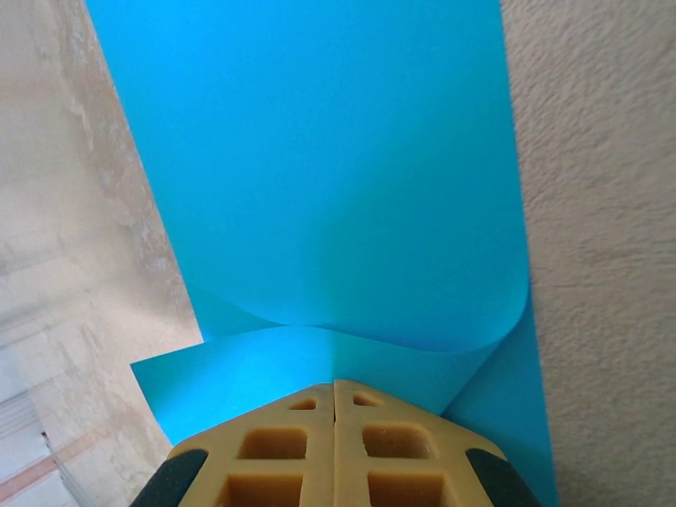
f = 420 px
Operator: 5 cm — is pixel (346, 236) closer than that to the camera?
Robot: no
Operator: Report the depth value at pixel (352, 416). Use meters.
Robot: I'd estimate 0.074 m.
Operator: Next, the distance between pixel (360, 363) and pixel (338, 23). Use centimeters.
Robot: I get 6.2 cm.
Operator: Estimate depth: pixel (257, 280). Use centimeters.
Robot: 9.9 cm from the camera.
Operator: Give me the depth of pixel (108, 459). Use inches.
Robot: Close to 12.5 in.
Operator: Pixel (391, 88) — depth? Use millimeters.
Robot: It's roughly 60 mm from the lens.
